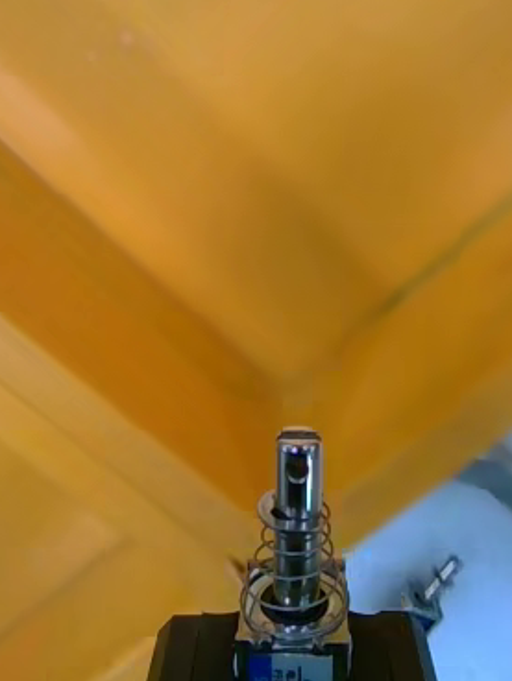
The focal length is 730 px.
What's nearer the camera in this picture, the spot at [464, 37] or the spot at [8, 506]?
the spot at [464, 37]
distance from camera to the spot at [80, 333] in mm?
195 millimetres
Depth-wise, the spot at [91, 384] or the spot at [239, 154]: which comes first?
the spot at [91, 384]
